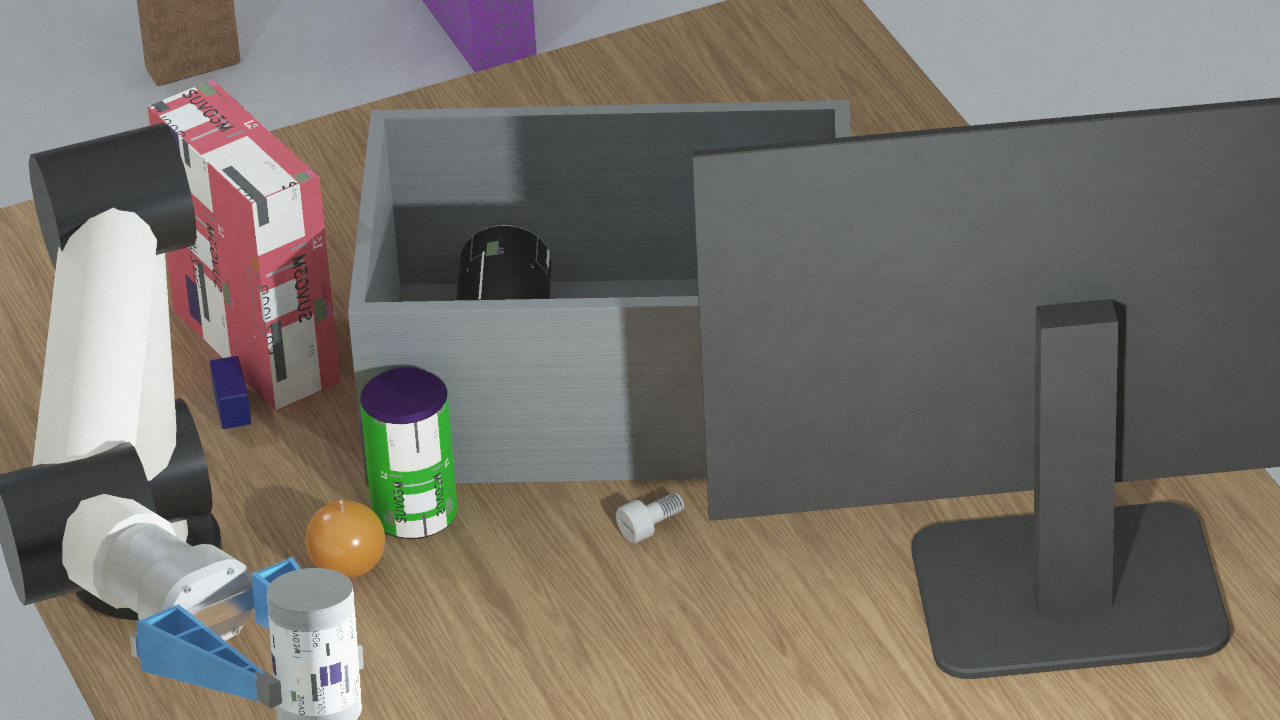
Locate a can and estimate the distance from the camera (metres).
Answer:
[409, 452], 3.723 metres

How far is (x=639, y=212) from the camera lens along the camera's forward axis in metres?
3.975

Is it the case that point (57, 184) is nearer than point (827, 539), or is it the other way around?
point (57, 184)

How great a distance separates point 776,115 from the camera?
3.911 meters

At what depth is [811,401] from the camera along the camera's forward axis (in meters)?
3.556

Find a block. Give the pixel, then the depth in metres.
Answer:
[230, 392], 3.881 metres

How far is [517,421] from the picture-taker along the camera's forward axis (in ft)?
12.440

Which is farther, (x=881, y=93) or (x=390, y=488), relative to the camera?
(x=881, y=93)

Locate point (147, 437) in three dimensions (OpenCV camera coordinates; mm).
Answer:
(-361, 57, 3622)

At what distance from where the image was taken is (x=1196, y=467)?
11.907ft

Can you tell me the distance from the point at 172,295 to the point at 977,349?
776mm

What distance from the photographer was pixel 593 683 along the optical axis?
11.960ft

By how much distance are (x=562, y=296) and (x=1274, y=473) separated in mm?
1017

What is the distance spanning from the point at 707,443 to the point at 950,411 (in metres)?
0.177

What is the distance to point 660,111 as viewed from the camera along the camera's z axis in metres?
3.914

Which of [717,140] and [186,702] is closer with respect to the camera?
[186,702]

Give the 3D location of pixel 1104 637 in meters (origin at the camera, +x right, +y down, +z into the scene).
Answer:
(0.342, 0.204, 3.646)

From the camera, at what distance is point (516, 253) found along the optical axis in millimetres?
3934

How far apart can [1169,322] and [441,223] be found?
704 mm
